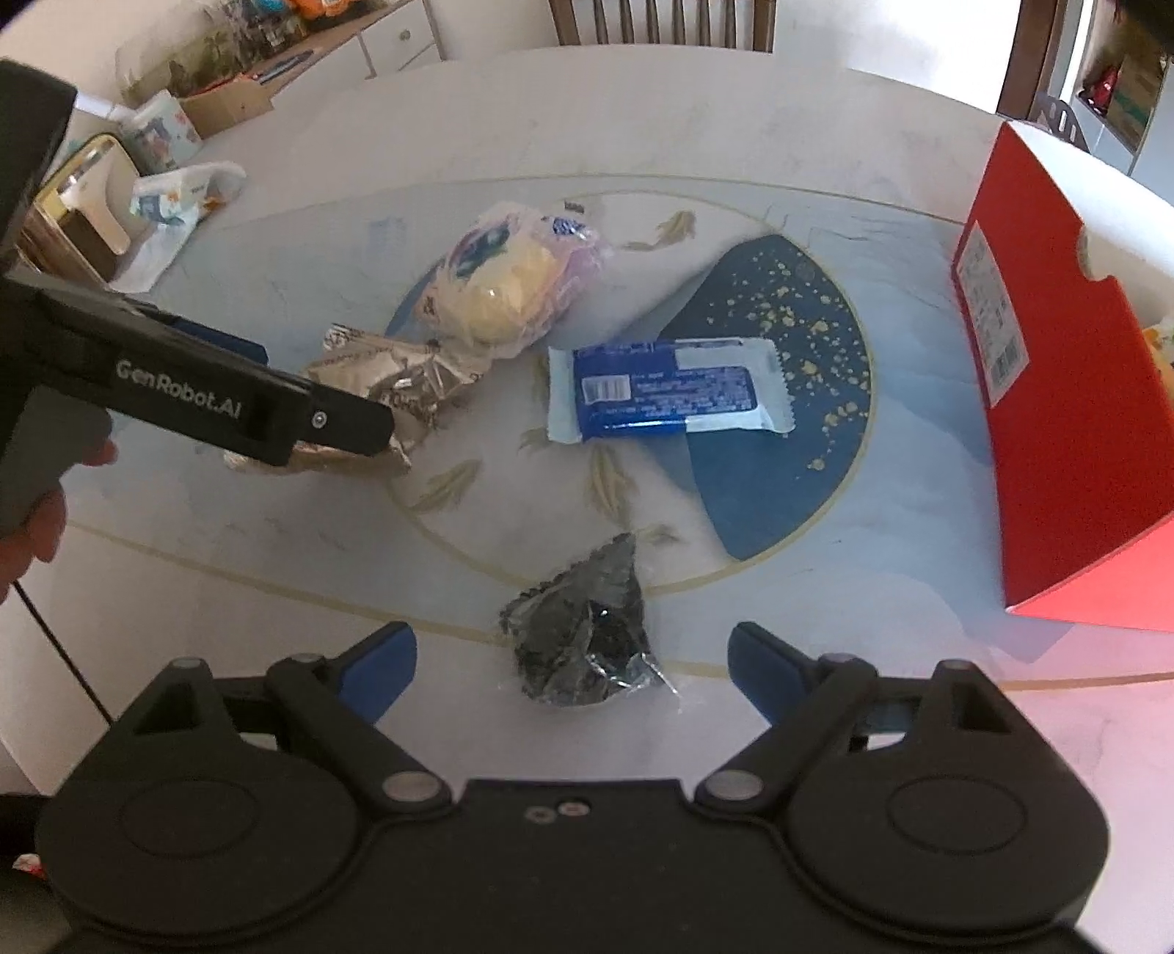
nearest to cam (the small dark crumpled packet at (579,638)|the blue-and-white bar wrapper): The small dark crumpled packet.
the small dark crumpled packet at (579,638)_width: 4.6 centimetres.
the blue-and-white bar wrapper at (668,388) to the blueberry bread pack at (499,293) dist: 8.3 centimetres.
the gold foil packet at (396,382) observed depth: 20.7 centimetres.
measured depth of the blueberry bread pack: 22.2 centimetres.
